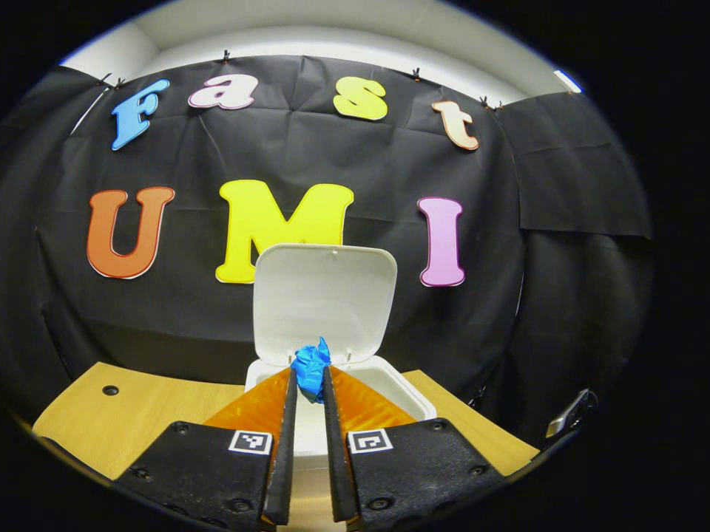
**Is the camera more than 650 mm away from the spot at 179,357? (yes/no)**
No.

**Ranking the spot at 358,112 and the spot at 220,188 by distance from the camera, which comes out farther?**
The spot at 358,112.

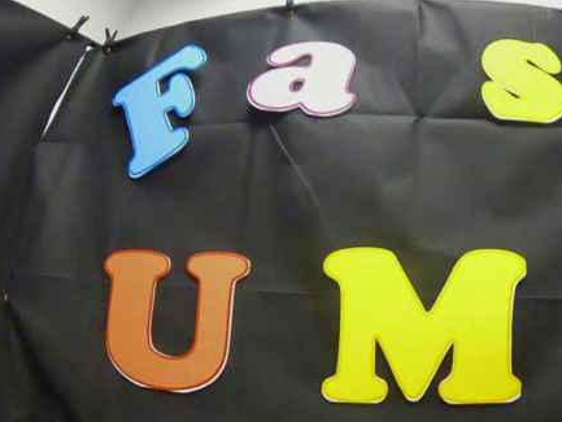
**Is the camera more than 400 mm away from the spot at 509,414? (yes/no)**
Yes.

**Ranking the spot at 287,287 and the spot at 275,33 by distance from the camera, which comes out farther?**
The spot at 275,33.

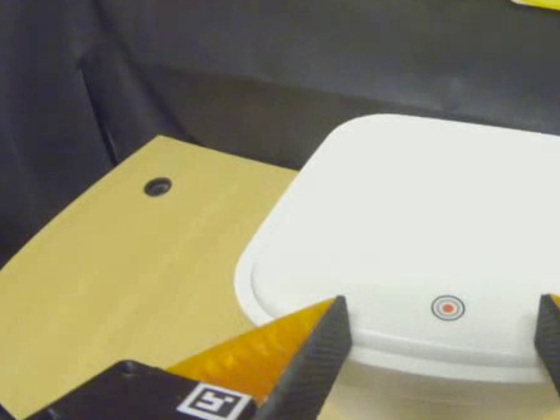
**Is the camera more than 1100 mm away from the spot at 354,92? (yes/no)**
No.

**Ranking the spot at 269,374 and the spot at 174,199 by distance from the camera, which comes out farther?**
The spot at 174,199.

